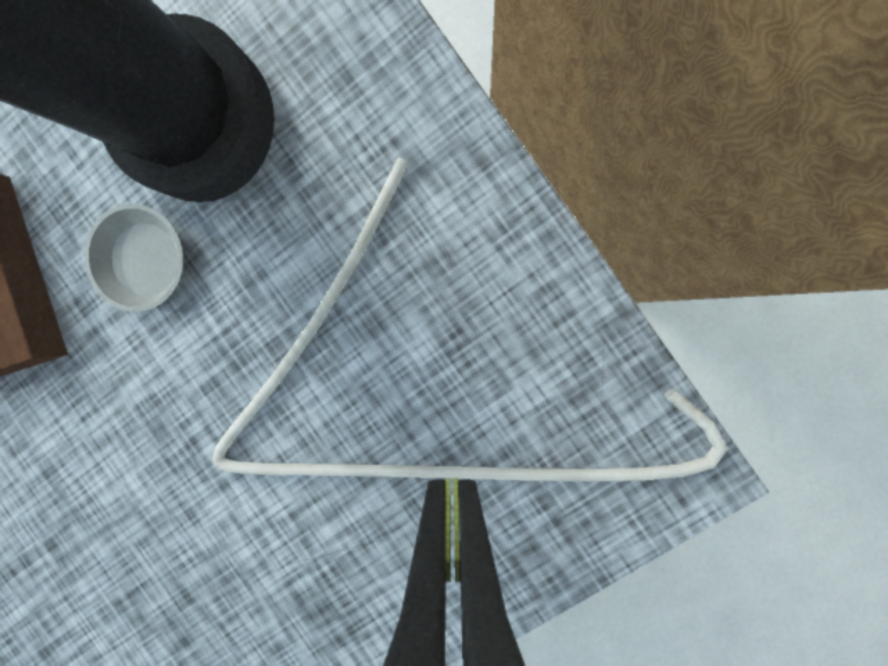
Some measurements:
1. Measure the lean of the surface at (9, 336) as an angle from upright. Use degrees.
90
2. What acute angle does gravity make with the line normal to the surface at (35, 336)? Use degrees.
90
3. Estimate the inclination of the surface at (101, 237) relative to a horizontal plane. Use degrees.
49
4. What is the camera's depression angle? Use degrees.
84
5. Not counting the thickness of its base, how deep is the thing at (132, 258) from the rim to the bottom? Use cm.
0.7
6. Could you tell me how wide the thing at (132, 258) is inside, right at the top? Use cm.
5.4
